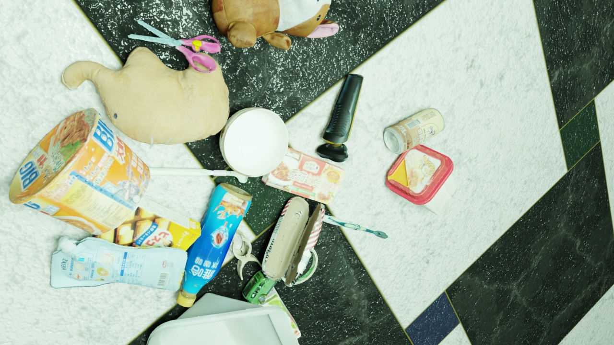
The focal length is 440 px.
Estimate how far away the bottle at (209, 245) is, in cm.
74.8
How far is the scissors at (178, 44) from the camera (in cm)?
62.2
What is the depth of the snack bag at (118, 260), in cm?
68.0
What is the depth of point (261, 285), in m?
0.82
